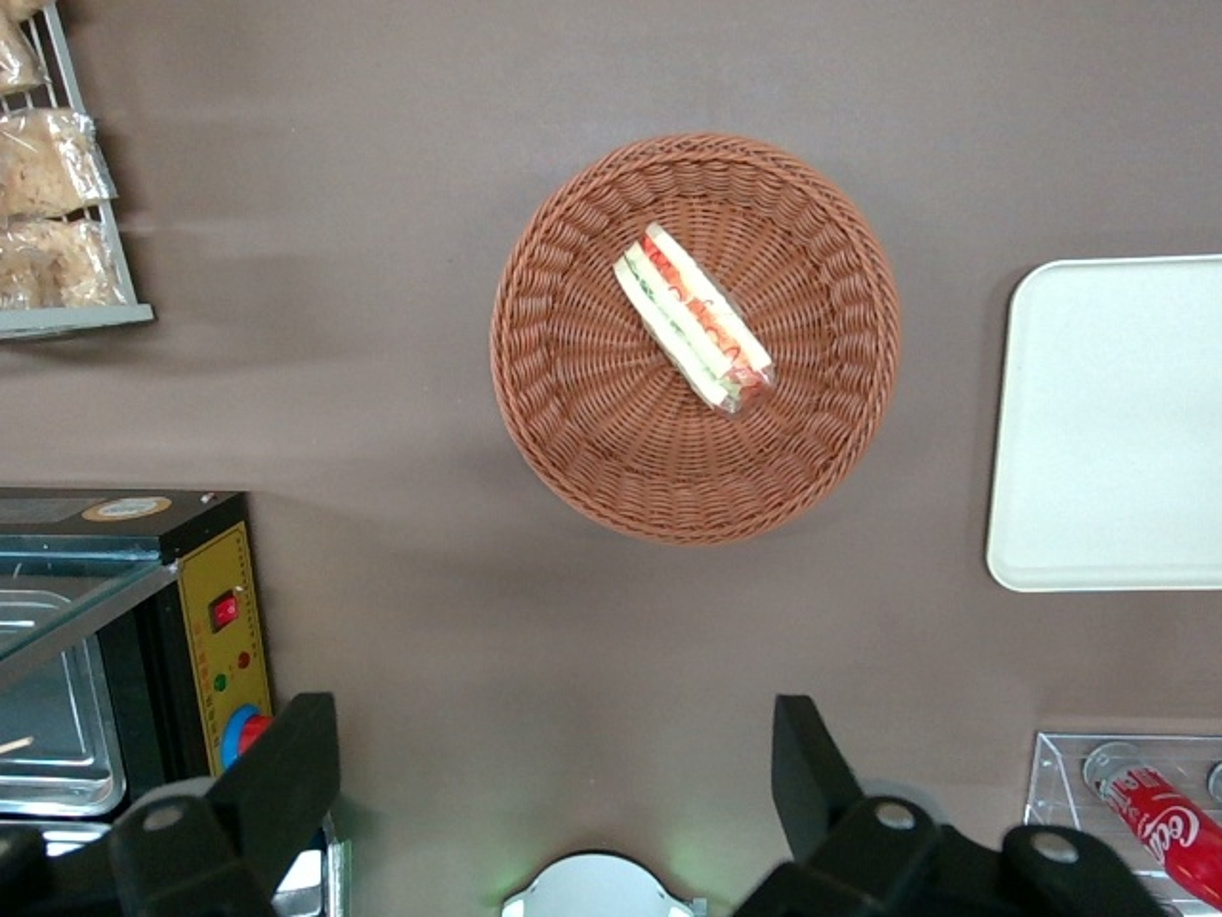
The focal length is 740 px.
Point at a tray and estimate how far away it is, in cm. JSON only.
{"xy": [1110, 434], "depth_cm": 58.1}
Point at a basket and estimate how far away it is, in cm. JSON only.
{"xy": [604, 419], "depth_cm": 59.4}
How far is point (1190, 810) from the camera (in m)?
0.580
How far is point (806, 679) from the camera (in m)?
0.654
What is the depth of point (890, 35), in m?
0.521
